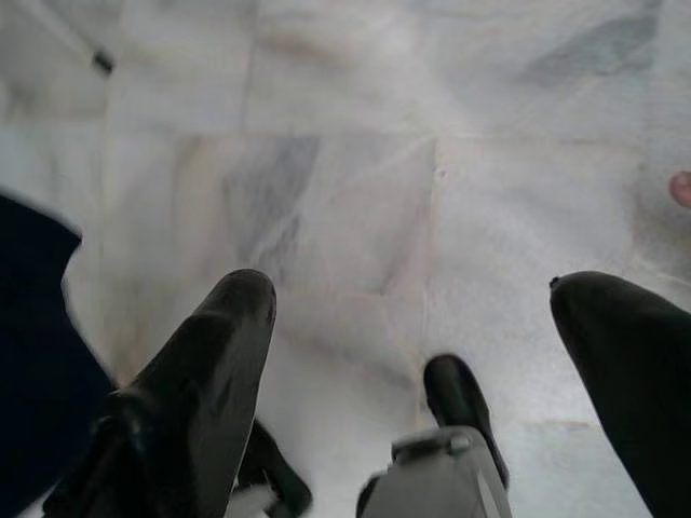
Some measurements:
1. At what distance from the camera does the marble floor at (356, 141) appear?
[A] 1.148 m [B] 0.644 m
[B] 0.644 m
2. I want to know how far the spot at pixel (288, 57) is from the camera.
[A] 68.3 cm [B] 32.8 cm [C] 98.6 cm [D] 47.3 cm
[A] 68.3 cm
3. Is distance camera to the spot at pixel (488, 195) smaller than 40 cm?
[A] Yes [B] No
[B] No
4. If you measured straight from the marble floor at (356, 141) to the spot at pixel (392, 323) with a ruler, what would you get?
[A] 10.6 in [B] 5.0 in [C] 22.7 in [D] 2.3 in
[A] 10.6 in
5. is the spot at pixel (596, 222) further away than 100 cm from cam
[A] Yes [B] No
[B] No
